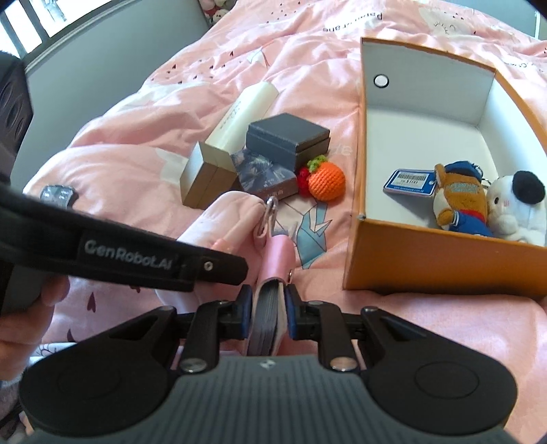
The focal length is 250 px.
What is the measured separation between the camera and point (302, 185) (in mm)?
274

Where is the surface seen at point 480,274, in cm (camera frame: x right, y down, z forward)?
(14.6, 3.1, 13.2)

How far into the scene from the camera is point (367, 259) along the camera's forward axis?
15.4 centimetres

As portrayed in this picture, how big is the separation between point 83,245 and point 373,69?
1.262 ft

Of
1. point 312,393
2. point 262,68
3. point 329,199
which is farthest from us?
point 262,68

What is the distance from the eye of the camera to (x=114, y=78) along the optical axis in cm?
110.4

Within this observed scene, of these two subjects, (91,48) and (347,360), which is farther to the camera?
(91,48)

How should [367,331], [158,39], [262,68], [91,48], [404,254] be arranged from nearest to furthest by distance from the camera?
[367,331]
[404,254]
[262,68]
[91,48]
[158,39]

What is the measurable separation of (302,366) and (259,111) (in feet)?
1.17

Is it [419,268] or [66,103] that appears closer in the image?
[419,268]

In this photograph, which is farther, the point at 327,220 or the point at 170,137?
the point at 170,137

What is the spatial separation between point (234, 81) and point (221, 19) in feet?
2.09

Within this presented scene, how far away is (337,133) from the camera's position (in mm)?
318

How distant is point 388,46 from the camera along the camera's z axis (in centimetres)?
25.0

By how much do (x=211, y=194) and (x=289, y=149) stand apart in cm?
9.9

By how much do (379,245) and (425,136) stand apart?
266 mm

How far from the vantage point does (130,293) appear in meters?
0.17

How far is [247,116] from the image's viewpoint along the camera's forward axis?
1.116 feet

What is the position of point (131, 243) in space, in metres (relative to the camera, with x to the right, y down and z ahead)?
(-0.044, 0.004, 0.073)

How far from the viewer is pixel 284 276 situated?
14.1cm

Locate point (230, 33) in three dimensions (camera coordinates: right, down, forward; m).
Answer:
(-0.128, -0.637, 0.644)

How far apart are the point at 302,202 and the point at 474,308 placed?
209 mm

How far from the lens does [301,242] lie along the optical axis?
26.9 centimetres
